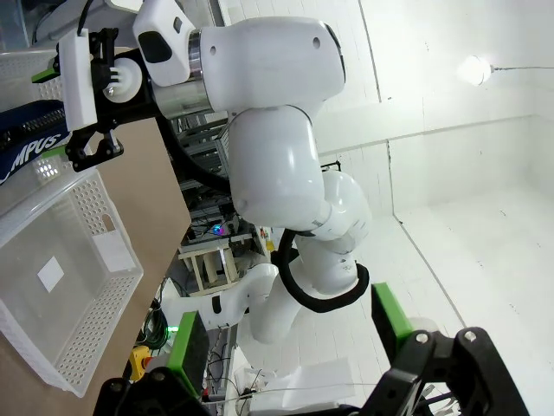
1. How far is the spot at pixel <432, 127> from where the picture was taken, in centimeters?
395.5 centimeters
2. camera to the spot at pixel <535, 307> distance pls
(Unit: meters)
2.409 meters
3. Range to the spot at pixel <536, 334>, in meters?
2.148 meters
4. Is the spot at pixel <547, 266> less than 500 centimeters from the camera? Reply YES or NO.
YES
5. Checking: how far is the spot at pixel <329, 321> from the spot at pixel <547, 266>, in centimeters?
279.6 centimeters
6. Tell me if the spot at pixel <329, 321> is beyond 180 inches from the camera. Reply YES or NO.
NO
